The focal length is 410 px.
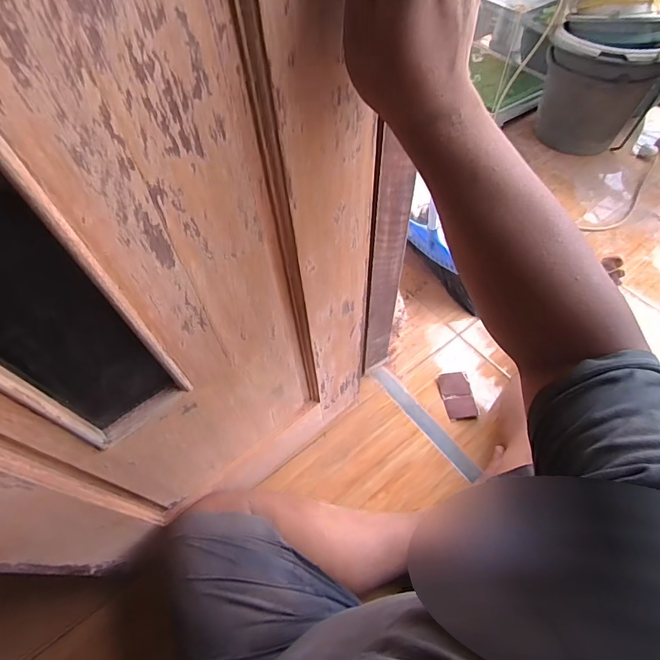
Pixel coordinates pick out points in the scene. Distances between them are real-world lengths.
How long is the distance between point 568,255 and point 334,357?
375 mm

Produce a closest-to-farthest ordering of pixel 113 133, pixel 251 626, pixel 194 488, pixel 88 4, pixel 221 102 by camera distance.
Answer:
1. pixel 88 4
2. pixel 113 133
3. pixel 221 102
4. pixel 251 626
5. pixel 194 488

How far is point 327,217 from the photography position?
384mm

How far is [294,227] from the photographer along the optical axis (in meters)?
0.362

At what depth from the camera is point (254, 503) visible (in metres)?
0.603

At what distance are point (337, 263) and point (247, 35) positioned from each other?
240 mm

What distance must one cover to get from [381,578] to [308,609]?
119 mm

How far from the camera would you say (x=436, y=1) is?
217 mm

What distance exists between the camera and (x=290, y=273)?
1.347 feet

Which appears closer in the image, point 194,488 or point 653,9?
point 194,488

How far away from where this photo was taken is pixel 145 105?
0.733 feet

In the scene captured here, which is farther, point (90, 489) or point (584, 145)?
point (584, 145)

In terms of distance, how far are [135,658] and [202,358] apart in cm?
57.9

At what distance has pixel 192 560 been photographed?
526mm

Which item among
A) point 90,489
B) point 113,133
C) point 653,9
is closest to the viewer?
point 113,133

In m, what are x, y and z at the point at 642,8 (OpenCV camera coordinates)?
(0.791, -0.812, 1.038)

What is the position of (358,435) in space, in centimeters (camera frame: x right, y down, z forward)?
(5.5, 20.3, 79.3)

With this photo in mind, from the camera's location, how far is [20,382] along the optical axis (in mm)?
289

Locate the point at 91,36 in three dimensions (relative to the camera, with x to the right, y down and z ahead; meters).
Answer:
(-0.110, -0.136, 0.190)

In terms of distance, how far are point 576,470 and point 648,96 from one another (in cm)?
134.8

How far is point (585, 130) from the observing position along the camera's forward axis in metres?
1.327

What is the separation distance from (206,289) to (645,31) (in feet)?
4.465

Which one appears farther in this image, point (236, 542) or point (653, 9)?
point (653, 9)
